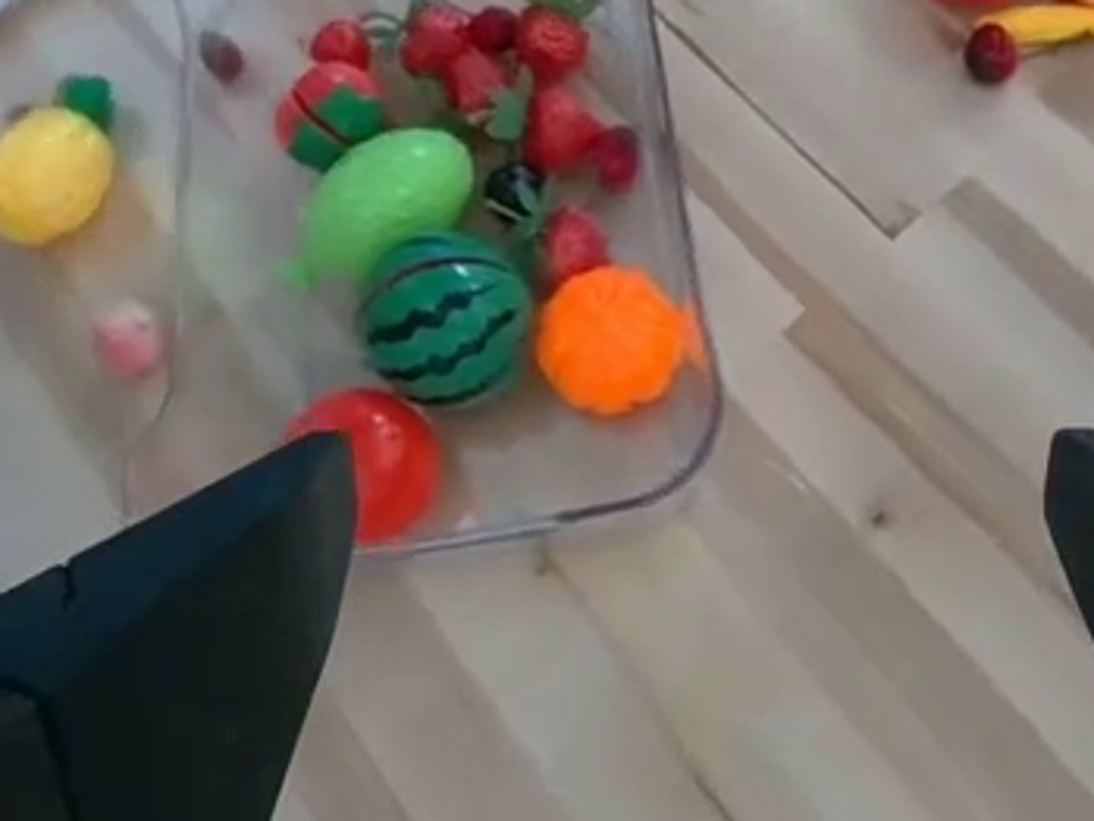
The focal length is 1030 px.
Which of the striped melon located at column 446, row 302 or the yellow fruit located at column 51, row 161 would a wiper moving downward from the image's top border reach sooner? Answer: The yellow fruit
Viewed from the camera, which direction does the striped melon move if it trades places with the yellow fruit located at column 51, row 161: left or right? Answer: Left
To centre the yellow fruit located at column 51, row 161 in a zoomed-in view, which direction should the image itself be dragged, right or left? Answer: Right
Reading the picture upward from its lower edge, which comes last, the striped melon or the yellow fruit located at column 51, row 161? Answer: The yellow fruit
